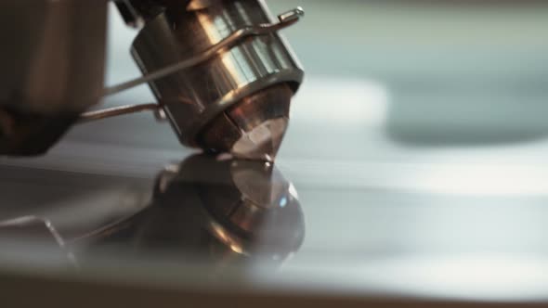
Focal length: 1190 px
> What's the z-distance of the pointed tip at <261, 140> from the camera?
6 inches.
